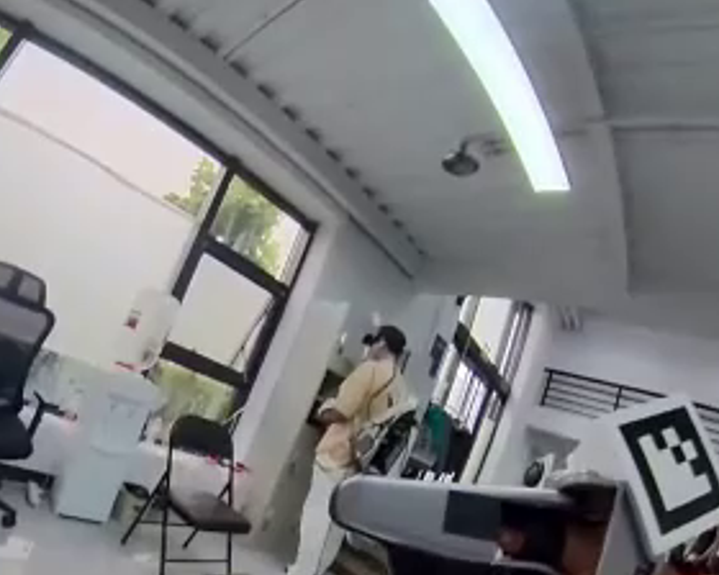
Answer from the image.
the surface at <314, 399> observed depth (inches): 93.1
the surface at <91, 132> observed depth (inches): 80.4
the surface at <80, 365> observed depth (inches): 73.3
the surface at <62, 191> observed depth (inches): 74.9
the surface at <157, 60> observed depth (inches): 78.9
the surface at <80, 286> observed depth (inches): 76.8
